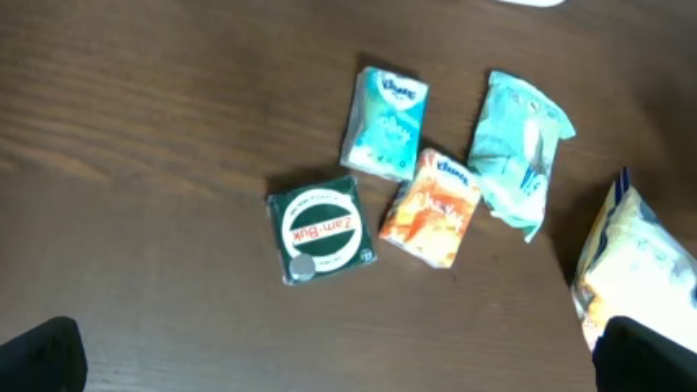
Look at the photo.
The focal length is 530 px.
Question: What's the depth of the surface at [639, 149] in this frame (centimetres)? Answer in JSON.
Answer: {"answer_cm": 46.7}

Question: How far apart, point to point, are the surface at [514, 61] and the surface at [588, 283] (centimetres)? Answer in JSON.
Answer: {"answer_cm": 18.9}

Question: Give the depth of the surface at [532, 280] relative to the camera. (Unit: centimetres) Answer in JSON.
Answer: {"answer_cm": 42.5}

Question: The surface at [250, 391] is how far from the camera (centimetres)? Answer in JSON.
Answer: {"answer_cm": 36.4}

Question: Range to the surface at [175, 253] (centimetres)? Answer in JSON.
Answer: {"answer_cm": 36.2}

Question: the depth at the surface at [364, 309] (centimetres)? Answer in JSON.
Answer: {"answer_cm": 38.9}

